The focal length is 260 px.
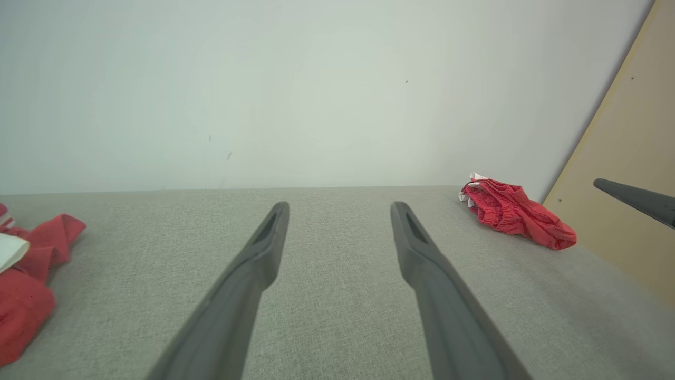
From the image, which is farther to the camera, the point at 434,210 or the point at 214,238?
the point at 434,210

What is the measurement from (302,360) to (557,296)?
1.105ft

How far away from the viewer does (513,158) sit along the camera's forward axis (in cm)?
88.5

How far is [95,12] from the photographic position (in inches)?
13.04

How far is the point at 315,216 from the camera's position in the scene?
1.180ft

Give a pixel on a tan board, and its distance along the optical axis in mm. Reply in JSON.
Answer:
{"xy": [622, 174], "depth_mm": 855}

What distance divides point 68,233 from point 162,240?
0.261ft

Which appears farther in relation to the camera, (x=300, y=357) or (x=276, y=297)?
(x=276, y=297)

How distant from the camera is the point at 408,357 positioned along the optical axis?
0.695 ft

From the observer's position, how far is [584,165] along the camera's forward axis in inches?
38.48

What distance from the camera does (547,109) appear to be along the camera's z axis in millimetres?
826

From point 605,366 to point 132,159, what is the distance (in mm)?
725

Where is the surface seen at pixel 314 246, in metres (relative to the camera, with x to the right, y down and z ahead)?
(-0.029, 0.054, 0.302)

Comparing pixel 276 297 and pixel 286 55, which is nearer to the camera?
pixel 276 297

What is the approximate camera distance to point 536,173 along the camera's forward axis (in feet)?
3.259

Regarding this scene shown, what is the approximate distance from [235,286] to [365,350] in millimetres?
182

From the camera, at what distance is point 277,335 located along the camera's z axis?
0.204 m

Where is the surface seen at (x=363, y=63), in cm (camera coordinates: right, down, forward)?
(5.0, -28.7, 52.0)
